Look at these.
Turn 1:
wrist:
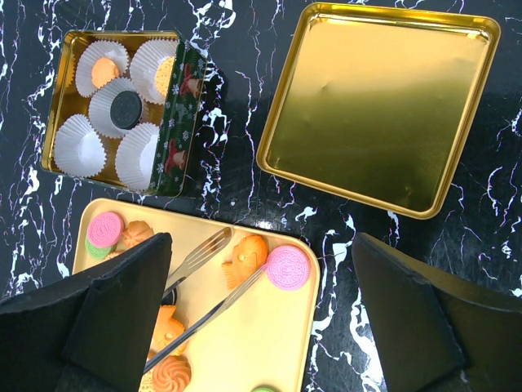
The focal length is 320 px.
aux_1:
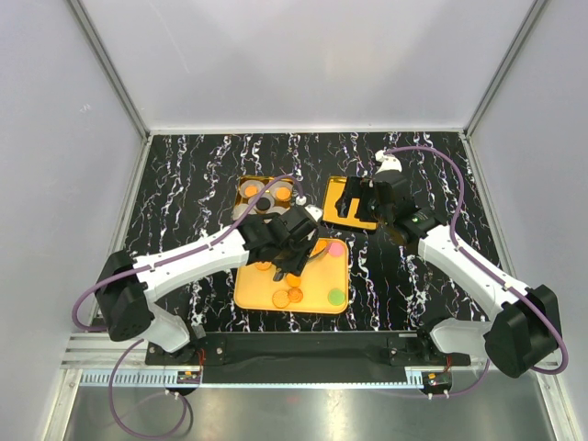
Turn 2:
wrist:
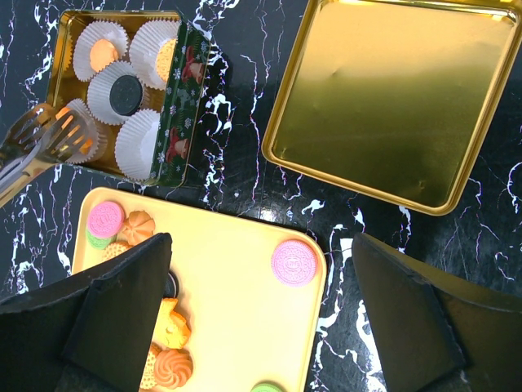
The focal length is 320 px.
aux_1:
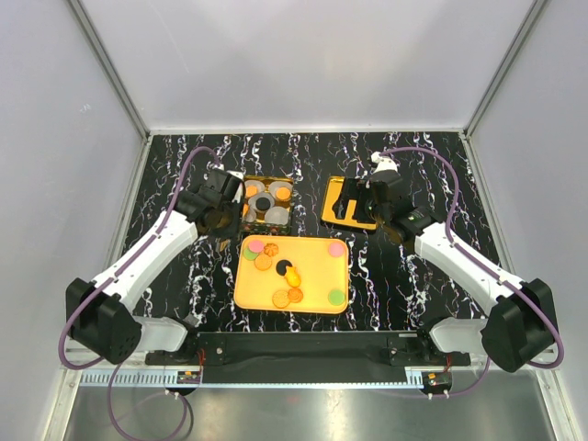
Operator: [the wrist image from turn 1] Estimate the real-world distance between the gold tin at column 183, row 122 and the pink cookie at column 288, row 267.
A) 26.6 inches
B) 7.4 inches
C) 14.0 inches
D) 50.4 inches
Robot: B
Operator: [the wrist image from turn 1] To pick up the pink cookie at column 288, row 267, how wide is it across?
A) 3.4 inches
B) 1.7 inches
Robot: B
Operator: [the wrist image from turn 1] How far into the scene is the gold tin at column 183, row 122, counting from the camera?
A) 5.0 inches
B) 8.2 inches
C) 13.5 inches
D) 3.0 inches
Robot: C
